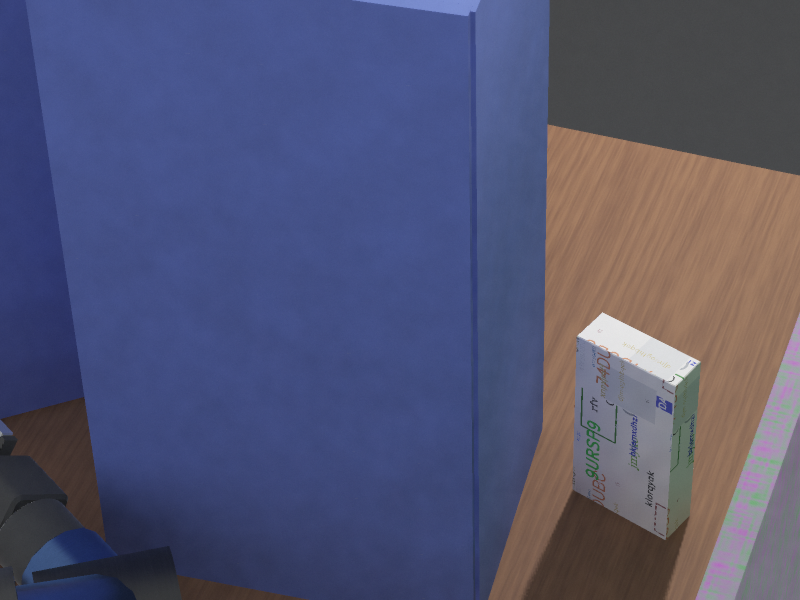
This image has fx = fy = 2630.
Q1. What's the camera depth reading for the box near (635, 425) in m? Reply in plain English.
A1. The box near (635, 425) is at a depth of 2.11 m.

Q2. Please compute the straight-line distance between the box near (635, 425) and point (418, 83). (Unit: m) Reply in plain English.
A2. The real-world distance between the box near (635, 425) and point (418, 83) is approximately 0.47 m.

Q3. need distance point (656, 543) to point (303, 23)
(Unit: m) Reply in plain English.
A3. The distance of point (656, 543) from point (303, 23) is about 0.64 m.

Q4. Could you estimate how far point (70, 235) is from the camera in m? Reply in plain English.
A4. The depth at point (70, 235) is 1.92 m.

